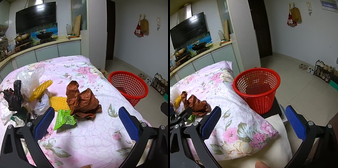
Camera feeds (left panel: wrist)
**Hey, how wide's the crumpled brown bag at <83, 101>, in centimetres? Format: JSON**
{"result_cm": 5.9}

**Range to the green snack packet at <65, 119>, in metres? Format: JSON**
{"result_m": 0.158}

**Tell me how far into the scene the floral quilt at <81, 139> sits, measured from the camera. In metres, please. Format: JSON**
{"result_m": 0.141}

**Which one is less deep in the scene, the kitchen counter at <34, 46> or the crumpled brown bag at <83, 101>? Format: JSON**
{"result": "crumpled brown bag"}

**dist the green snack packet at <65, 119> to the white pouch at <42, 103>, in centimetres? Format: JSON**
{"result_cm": 7.9}

